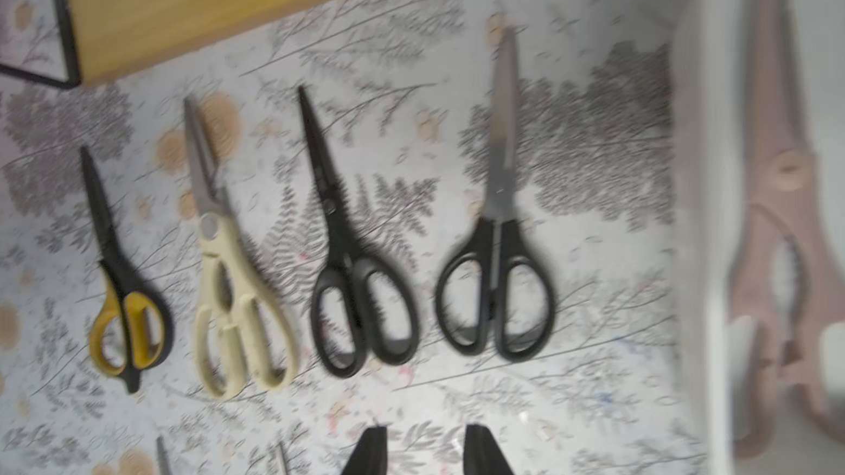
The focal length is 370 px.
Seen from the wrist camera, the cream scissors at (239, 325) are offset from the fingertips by 13 cm left.
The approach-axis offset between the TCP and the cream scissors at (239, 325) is 13 cm.
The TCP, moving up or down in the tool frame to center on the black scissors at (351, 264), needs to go 3 cm down.
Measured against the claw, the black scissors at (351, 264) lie left.
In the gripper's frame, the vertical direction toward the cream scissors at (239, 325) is down.
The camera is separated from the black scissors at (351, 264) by 23 cm.
